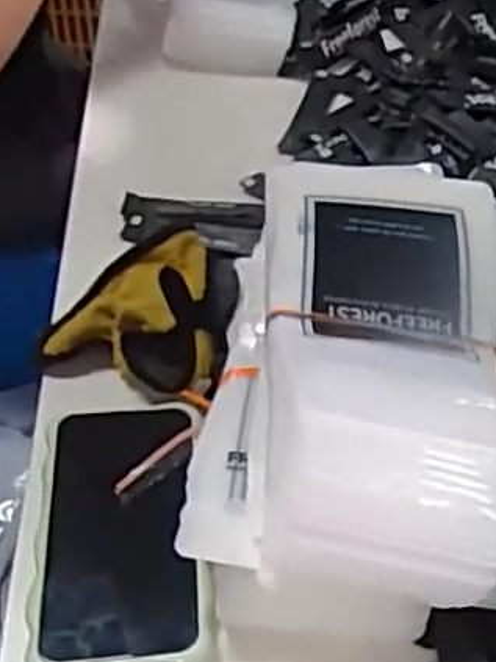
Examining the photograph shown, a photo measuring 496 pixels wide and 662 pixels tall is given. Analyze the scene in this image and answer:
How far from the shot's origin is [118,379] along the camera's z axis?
0.540 m

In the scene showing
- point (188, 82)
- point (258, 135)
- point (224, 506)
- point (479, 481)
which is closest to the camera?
point (479, 481)

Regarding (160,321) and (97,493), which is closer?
(97,493)

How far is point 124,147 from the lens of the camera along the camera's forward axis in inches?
28.37

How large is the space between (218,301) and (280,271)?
0.065m

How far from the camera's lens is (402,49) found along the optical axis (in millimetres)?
791

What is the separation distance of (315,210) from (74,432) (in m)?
0.172

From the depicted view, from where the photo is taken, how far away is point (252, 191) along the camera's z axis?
0.672 m

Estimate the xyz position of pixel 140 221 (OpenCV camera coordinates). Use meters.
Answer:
(-0.072, -0.074, 0.658)

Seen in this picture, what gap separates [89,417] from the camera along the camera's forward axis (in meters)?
0.508

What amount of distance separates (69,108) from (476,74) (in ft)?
1.259

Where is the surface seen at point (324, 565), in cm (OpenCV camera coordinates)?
(3.1, 9.4, 37.2)

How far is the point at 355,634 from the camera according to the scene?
1.352ft

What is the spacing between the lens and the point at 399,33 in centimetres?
80.8

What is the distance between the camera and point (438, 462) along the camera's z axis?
1.227 ft

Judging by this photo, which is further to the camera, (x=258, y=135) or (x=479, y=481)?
(x=258, y=135)

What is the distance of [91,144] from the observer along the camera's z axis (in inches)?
28.47

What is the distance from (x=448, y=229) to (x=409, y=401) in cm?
14.2

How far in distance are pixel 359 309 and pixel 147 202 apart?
24.6 cm

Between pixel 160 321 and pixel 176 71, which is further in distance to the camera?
pixel 176 71

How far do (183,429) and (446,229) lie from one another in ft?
0.575

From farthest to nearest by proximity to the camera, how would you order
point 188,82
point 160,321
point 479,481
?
point 188,82
point 160,321
point 479,481

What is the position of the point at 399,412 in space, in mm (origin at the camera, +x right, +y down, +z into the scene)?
(63, 34, 388)
